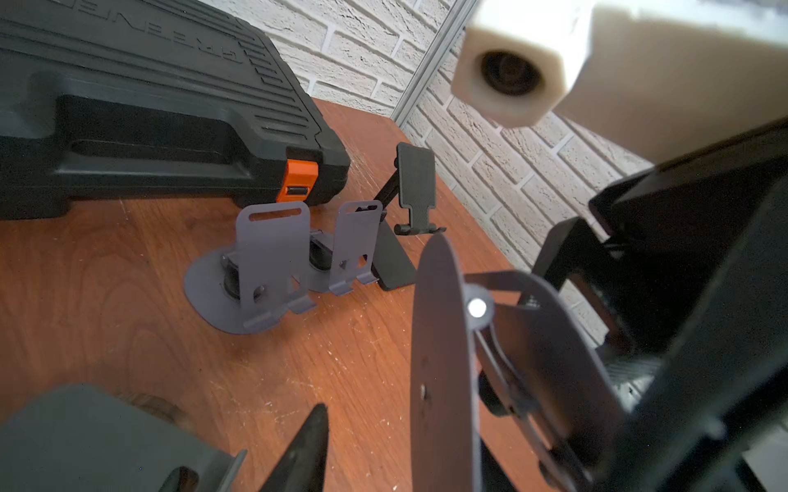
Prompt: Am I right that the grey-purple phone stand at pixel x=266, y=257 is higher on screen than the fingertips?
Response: Yes.

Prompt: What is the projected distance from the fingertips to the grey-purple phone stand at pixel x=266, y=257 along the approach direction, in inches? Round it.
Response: Still 4in.

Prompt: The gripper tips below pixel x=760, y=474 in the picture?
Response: No.

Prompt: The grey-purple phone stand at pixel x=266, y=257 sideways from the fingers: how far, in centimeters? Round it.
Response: Roughly 9cm to the left.

